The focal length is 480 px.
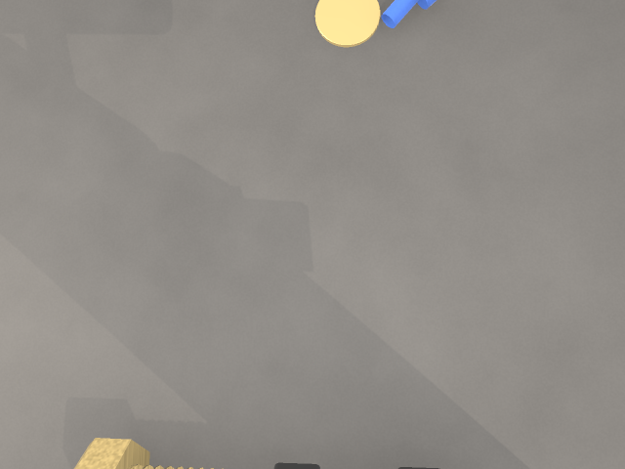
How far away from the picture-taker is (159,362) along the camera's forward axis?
176 millimetres

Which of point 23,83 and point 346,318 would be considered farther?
point 23,83

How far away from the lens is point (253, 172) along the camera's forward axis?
0.181 m

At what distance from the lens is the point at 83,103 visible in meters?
0.190

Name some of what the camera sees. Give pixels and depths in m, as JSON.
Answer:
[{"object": "coin", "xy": [347, 21], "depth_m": 0.182}]

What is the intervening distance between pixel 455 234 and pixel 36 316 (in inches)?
6.23

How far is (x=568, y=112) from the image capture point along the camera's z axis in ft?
0.566

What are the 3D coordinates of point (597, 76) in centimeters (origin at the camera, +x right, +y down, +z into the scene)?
(10.2, -5.7, 17.3)

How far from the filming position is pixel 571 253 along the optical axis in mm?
167

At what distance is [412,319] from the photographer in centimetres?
16.9

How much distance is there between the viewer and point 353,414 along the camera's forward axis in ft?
0.550

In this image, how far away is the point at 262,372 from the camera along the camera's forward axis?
172 mm

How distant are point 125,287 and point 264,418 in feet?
0.230

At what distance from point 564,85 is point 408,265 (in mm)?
86

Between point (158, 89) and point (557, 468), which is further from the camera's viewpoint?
point (158, 89)

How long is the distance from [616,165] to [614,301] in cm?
4.7

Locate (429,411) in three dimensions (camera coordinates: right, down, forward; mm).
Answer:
(40, 61, 166)
